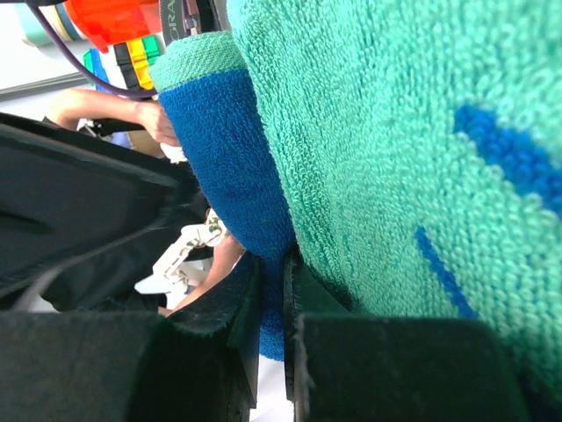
range the surface at (x=304, y=178) to the surface at (x=246, y=32):
4.2cm
range the surface at (x=405, y=214) to the surface at (x=397, y=82):
2.7cm
range the surface at (x=218, y=199) to the surface at (x=297, y=177):
3.4cm
